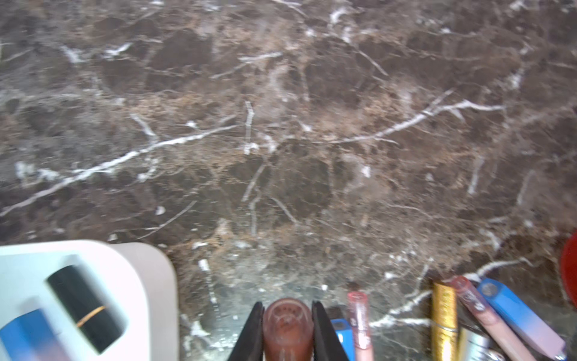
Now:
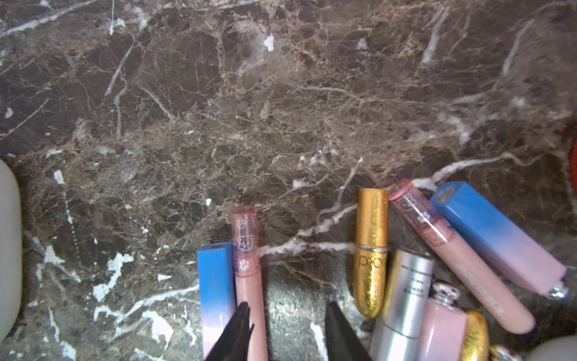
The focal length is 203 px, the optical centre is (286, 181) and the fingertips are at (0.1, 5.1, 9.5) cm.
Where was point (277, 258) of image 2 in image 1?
[375, 330]
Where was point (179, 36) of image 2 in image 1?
[300, 160]
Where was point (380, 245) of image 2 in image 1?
[454, 327]
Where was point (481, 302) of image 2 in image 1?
out of view
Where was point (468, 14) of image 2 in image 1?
[495, 163]
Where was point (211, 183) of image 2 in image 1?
[326, 273]
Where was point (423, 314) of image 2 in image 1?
out of view
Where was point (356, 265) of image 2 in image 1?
[435, 338]
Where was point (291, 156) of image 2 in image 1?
[384, 255]
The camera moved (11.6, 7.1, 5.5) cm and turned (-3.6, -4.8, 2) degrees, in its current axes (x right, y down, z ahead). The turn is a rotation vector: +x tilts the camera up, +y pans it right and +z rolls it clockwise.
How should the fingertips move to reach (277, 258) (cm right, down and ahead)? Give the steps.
In image 1: (375, 330)
Lens distortion: small
Without the rotation = (375, 330) rotated by (3.6, 4.8, -2) degrees = (397, 313)
Disparity in x = 397 − 277 = 120 px
Pixels from centre = 397 − 286 = 111 px
Depth = (focal length × move right − pixels from centre × move ahead) / disparity = (203 × 11.6 − 111 × 5.5) / 120 = (2354.8 − 610.5) / 120 = 1744.3 / 120 = 14.5 cm
Right of the camera ≈ -0.7 cm
Down from the camera ≈ 5.2 cm
From the fingertips = (right, down, depth) − fingertips = (-0.7, 5.2, 14.5) − (0.1, 5.1, 9.5) = (-0.8, 0.1, 5.0) cm
Between the fingers? no
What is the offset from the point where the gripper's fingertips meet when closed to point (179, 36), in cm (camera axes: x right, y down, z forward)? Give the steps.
In image 1: (300, 160)
Lens distortion: small
Without the rotation = (300, 160) rotated by (3.6, 4.8, -2) degrees = (316, 146)
Disparity in x = 316 − 179 = 137 px
Pixels from centre = 316 − 286 = 30 px
Depth = (focal length × move right − pixels from centre × move ahead) / disparity = (203 × 11.6 − 30 × 5.5) / 137 = (2354.8 − 165) / 137 = 2189.8 / 137 = 16.0 cm
Right of the camera ≈ -8.5 cm
Down from the camera ≈ -10.7 cm
From the fingertips = (right, down, depth) − fingertips = (-8.5, -10.7, 16.0) − (0.1, 5.1, 9.5) = (-8.6, -15.8, 6.5) cm
Between the fingers? no
